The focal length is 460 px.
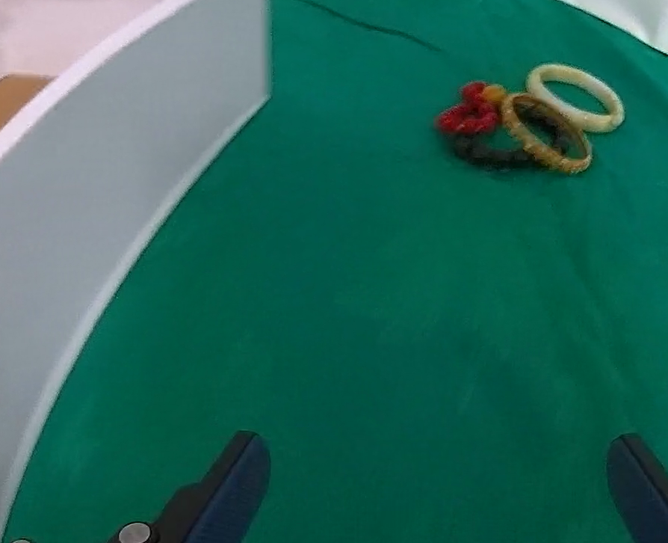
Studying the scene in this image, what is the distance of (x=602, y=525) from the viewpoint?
144 millimetres

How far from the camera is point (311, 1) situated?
0.371 metres

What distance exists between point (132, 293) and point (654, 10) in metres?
0.557

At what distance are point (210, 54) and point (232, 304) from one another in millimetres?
119

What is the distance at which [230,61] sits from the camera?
0.723 ft

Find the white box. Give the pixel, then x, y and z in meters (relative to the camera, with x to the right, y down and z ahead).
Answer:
(66,176), at (-0.098, -0.035, 0.144)

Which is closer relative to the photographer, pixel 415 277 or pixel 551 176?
pixel 415 277

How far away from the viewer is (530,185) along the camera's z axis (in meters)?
0.247

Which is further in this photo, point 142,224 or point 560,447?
point 142,224

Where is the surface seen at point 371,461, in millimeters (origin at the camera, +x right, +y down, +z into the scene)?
(13, 73, 168)

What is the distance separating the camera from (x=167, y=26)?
0.163 metres

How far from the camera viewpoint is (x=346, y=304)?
8.14 inches

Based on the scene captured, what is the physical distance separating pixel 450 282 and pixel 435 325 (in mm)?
25

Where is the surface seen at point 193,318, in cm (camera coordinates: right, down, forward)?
(-6.5, 2.0, 20.4)

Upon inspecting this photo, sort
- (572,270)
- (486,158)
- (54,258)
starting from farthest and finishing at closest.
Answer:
(486,158)
(572,270)
(54,258)

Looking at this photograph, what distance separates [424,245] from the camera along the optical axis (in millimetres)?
224

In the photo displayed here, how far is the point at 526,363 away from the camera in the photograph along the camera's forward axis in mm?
188

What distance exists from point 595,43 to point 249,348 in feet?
1.313
